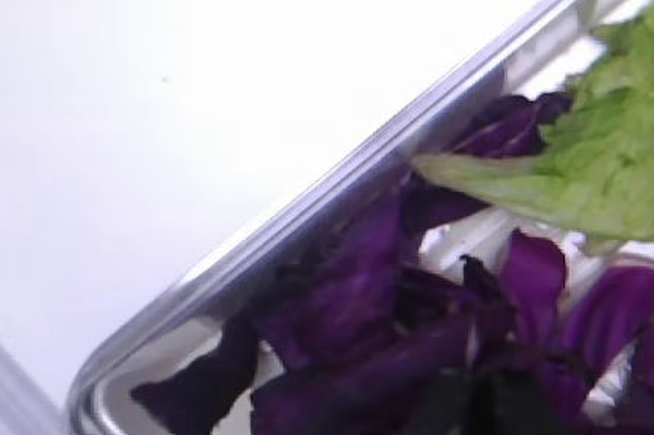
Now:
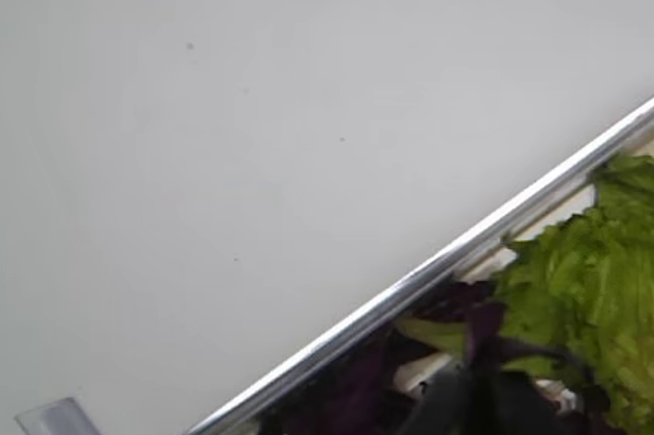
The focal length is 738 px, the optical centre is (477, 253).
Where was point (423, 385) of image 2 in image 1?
[465, 261]
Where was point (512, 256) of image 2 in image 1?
[598, 48]
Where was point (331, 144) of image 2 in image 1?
out of view
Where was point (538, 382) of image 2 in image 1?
[642, 250]
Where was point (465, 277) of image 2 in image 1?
[524, 86]
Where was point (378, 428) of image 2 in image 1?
[398, 327]
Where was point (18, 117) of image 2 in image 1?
out of view
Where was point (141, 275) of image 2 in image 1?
[23, 108]
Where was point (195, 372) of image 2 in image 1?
[123, 252]
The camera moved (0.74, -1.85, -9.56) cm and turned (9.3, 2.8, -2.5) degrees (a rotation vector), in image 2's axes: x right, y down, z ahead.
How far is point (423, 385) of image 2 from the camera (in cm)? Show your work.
Same point in image 1: (465, 261)
Lens distortion: small
Without the rotation = (465, 261) rotated by (-9.3, -2.8, 2.5) degrees = (425, 381)
Shift in y = 381 - 385 = -4 px, too small to triangulate
Estimated depth ≈ 26.2 cm
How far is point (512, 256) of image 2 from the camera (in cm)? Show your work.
Same point in image 1: (598, 48)
Lens distortion: small
Without the rotation = (598, 48) rotated by (-9.3, -2.8, 2.5) degrees = (564, 178)
Shift in y = 178 - 256 = -78 px
Pixels from centre = 178 - 253 = -75 px
Depth = (focal length × move down - pixels from centre × move ahead) / shift = (738 × (-1.85) - (-75) × (-9.56)) / (-78) = (-1365.3 - 717) / (-78) = -2082.3 / (-78) = 26.7 cm
